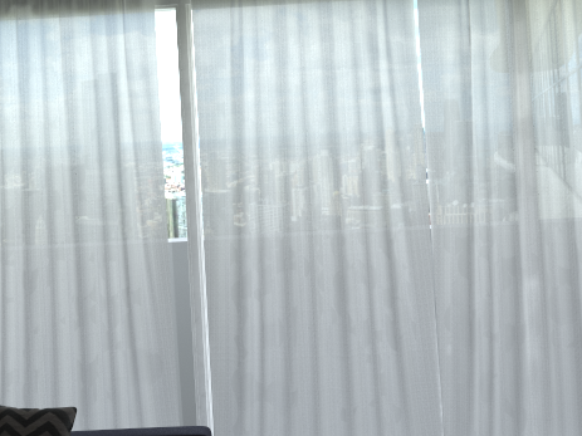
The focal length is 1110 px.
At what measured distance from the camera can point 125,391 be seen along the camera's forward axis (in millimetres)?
5592

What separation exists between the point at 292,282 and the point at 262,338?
0.32 meters

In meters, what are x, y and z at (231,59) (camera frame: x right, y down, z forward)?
(-0.29, -0.78, 5.40)

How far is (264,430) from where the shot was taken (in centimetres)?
554

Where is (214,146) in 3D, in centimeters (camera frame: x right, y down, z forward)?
(-38, -35, 546)

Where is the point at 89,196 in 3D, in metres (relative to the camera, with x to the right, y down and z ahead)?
(-1.01, -0.11, 5.55)

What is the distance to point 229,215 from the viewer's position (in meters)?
5.52

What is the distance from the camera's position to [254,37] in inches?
214

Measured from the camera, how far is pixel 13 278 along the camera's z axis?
18.2 ft

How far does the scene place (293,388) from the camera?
5.52m

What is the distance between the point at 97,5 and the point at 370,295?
6.49ft

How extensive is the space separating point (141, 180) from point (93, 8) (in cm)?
90

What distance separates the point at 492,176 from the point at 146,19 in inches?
74.1

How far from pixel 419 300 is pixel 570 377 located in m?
0.82

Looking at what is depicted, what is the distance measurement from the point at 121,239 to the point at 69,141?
21.7 inches

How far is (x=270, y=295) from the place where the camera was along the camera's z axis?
555 centimetres

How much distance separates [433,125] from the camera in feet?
18.0

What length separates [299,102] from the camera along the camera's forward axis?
5478 millimetres
